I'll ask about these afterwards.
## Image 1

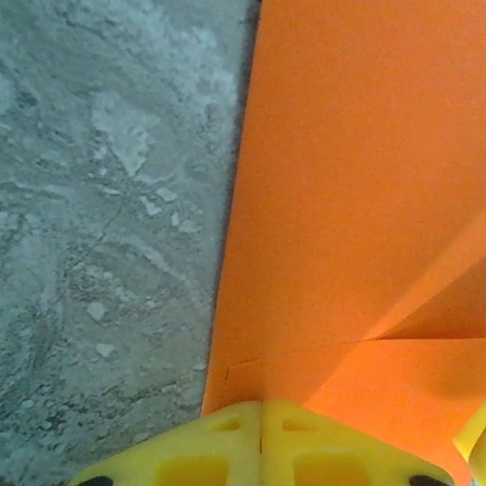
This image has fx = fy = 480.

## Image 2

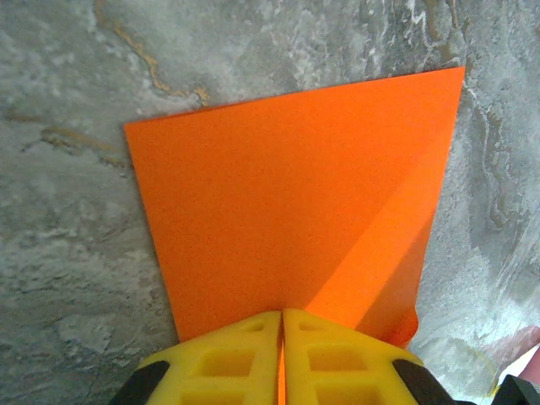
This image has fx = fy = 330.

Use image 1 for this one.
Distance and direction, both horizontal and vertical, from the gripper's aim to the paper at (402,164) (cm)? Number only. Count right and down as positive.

[2.8, -4.7]

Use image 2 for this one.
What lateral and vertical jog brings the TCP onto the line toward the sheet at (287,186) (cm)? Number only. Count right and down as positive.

[0.2, -4.2]

